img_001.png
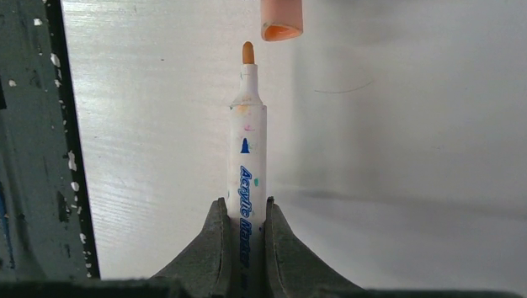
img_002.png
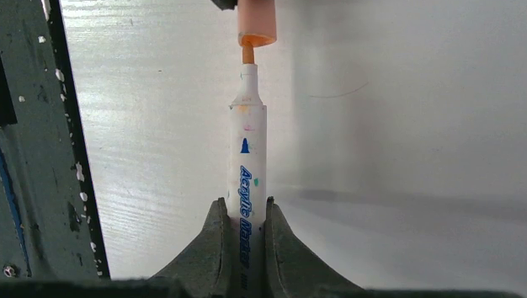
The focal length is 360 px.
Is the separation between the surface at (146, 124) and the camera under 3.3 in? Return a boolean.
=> false
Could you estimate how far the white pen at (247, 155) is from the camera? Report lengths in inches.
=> ~4.5 in
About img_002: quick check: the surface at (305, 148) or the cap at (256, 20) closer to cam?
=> the cap at (256, 20)
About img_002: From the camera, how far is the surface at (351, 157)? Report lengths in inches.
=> ~5.6 in
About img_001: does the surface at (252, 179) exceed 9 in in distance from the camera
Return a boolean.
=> false
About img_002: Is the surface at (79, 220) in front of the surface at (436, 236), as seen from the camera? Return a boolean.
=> false
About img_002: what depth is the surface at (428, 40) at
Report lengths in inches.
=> ~4.8 in
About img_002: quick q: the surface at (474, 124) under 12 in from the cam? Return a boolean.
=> true
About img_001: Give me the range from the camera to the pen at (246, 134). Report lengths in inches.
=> ~4.5 in
